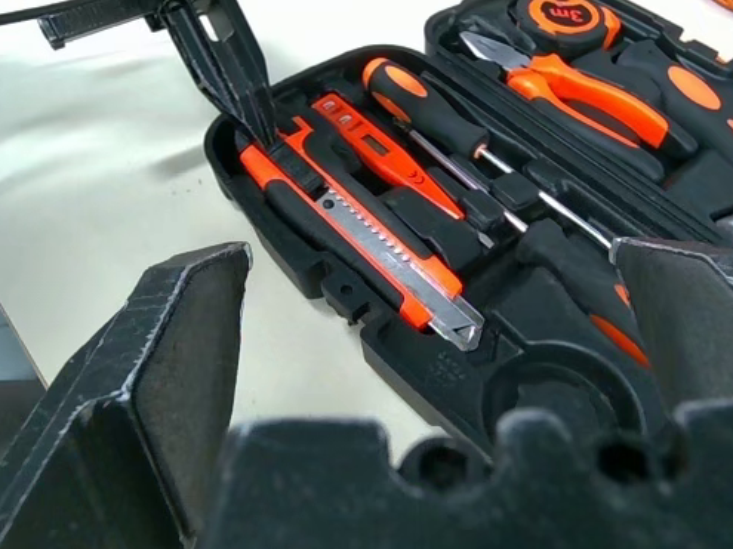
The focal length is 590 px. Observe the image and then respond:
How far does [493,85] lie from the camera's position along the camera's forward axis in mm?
299

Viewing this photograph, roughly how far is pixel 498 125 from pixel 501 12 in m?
0.105

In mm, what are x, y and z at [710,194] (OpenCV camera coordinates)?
(161, -37, 264)

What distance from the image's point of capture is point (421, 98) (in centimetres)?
29.4

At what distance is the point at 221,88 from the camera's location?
260 mm

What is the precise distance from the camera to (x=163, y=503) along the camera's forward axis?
6.6cm

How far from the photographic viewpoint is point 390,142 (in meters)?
0.281

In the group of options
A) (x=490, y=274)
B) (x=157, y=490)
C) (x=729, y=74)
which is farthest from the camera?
(x=729, y=74)

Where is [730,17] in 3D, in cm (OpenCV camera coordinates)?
(26.4, -18.7, 39.8)

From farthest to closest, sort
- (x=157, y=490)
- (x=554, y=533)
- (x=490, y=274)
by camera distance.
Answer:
(x=490, y=274), (x=157, y=490), (x=554, y=533)

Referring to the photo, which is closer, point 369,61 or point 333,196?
point 333,196

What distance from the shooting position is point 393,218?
0.251 m

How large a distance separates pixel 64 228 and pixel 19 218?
0.023 metres

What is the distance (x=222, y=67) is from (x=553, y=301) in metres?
0.174

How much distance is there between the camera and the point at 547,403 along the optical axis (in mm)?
216

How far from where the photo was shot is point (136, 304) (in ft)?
0.230

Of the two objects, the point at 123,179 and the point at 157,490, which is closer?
the point at 157,490

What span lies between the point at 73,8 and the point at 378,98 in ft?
0.470

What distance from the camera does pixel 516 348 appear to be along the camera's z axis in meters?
0.229

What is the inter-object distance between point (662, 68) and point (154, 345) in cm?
33.3

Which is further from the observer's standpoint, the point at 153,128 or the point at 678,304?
the point at 153,128

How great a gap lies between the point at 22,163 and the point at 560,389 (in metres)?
0.281

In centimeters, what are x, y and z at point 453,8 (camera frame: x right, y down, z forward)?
(5.3, -16.0, 34.0)
